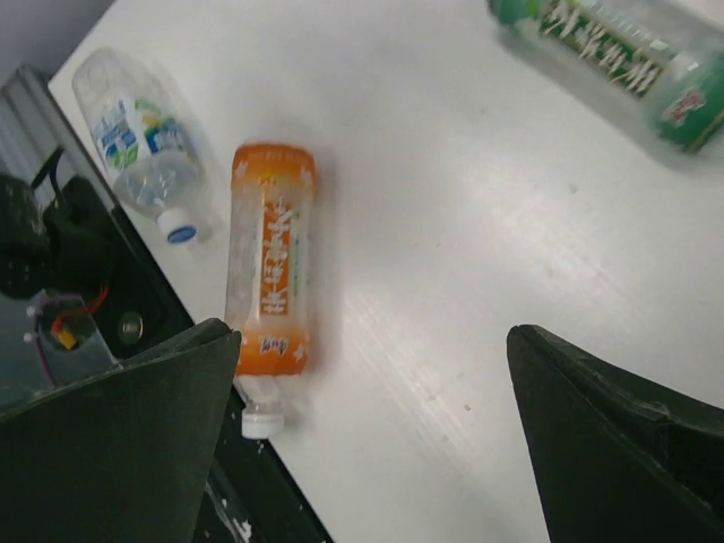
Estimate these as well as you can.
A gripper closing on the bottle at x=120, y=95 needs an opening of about 6.9 cm.
